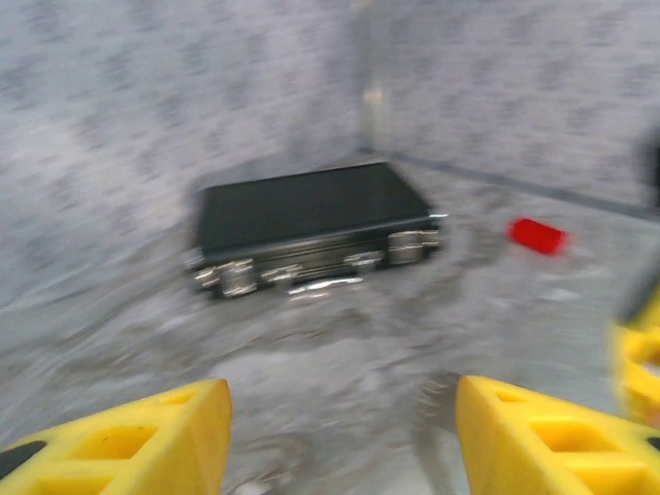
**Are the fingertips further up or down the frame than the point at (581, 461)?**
up

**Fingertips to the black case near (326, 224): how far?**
roughly 15.0 inches

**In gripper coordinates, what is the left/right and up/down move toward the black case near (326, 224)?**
0.6 inches left, then 4.2 inches down

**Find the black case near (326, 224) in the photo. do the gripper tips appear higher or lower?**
lower

